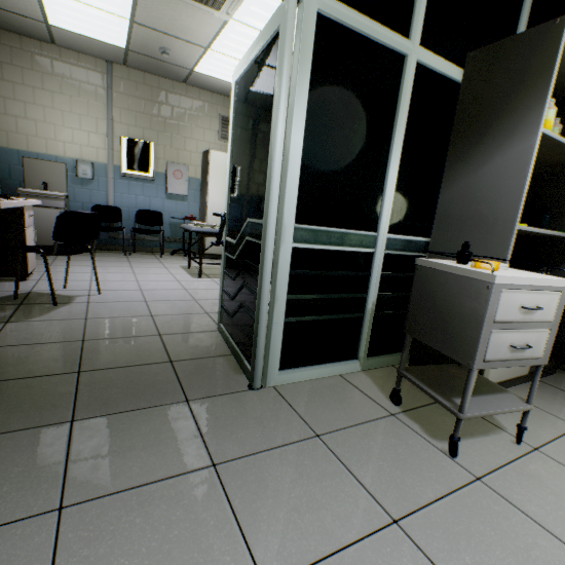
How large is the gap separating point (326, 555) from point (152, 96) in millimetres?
7410

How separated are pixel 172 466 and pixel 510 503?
52.6 inches

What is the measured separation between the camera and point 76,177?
6168mm

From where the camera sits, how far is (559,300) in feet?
4.72

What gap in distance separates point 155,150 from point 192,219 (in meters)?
1.45

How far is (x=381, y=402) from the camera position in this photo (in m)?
1.90

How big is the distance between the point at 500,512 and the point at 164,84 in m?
7.64

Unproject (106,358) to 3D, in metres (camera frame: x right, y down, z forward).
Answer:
(-1.12, 0.49, 2.14)

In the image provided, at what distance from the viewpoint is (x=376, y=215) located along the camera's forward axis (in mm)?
2094

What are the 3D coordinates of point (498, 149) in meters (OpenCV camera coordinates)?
(1.26, -0.77, 1.88)

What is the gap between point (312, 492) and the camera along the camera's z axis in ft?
3.97

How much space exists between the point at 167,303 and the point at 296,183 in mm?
2249

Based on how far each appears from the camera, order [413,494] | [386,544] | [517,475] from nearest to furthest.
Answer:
[386,544] → [413,494] → [517,475]

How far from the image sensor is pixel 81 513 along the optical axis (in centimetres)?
107

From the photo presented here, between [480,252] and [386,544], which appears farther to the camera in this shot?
[480,252]

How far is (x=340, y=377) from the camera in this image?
7.09 ft

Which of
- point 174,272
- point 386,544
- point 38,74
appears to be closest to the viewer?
point 386,544

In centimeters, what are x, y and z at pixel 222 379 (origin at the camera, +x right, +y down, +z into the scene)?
(-36, 59, 200)

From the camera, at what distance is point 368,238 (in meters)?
2.09

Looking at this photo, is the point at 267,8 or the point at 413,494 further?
the point at 267,8

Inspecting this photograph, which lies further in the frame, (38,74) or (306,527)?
(38,74)

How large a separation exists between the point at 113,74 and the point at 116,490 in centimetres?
702

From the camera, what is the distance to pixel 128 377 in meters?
1.93
